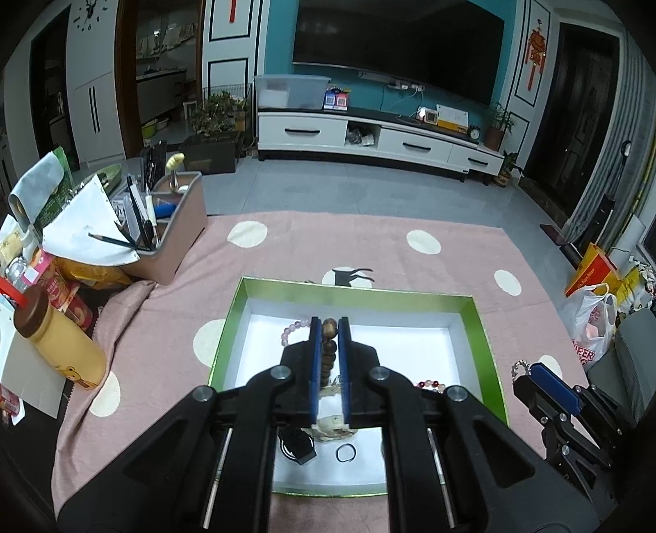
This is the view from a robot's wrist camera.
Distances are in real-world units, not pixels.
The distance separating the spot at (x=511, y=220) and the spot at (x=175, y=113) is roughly 4.06 metres.
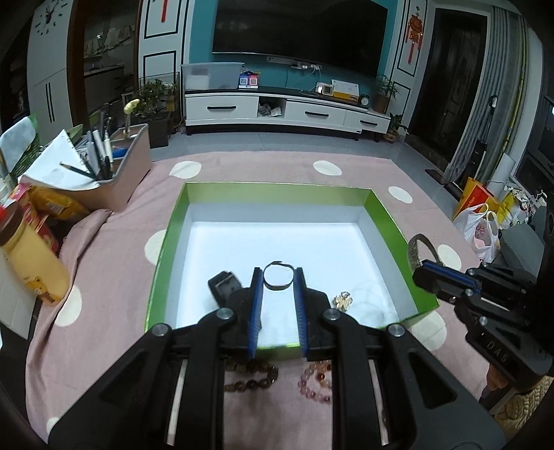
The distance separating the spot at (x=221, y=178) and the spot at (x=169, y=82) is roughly 1.79 metres.
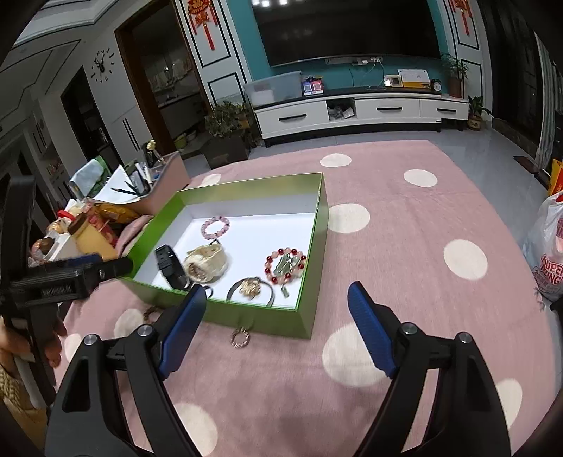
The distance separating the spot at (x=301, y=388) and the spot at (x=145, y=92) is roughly 3.03 metres.
